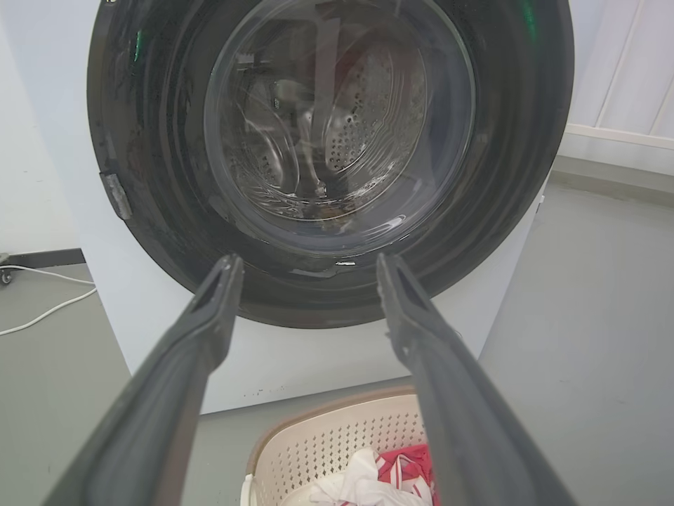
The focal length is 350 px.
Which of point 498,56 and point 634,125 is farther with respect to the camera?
point 634,125

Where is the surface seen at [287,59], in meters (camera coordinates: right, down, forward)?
(-0.053, -0.208, 0.360)

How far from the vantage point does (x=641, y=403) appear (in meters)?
0.648

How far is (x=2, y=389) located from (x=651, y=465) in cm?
118.7

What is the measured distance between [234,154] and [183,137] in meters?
0.067

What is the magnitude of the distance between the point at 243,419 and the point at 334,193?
437mm

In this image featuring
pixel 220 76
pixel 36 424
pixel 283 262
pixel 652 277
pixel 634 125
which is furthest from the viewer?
pixel 634 125

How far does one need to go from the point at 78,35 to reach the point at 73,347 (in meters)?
0.724

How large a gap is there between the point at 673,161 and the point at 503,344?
1.279 m

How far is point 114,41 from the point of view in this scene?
25.4 cm

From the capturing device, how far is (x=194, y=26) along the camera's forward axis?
28.4 centimetres

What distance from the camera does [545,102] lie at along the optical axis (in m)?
0.381

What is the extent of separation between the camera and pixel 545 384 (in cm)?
68.7

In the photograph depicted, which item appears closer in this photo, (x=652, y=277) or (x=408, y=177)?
(x=408, y=177)

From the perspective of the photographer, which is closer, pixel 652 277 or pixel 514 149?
pixel 514 149

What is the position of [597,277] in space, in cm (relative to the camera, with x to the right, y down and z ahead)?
(70.2, 6.7, 95.3)

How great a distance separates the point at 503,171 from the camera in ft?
1.391

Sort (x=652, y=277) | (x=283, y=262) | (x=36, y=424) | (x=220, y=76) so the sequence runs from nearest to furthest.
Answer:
(x=220, y=76) → (x=283, y=262) → (x=36, y=424) → (x=652, y=277)

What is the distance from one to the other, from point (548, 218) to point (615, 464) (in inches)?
34.53

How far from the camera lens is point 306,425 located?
1.552ft

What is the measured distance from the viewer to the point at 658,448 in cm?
58.0

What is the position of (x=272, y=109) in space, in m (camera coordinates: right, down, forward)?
(-0.075, -0.166, 0.390)

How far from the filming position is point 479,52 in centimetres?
35.3
